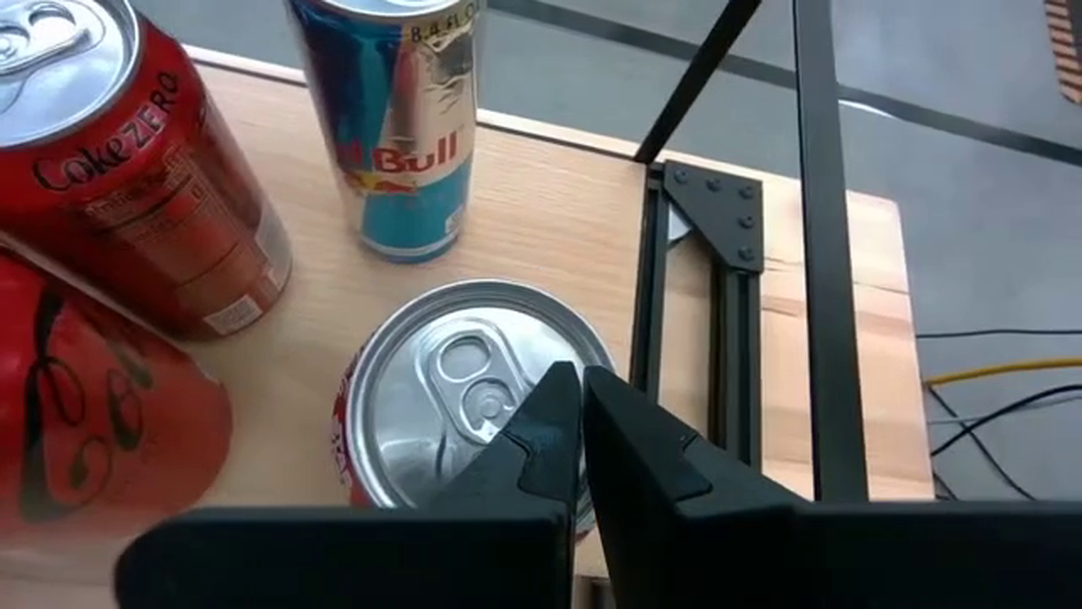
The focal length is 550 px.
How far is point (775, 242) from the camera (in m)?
0.333
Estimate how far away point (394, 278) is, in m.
0.240
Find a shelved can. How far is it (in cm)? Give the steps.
Location: (448, 366)
Edge pixels: (335, 461), (557, 301)
Size in the image = sqrt((557 - 335)**2 + (461 - 301)**2) = 274 px
True size ~ 5.5 cm
Distance from the camera = focal length * true size / size in the image = 550 * 5.5 / 274 = 11.0 cm
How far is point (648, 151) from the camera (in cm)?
27.5
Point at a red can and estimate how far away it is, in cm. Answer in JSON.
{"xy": [114, 408], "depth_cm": 13.0}
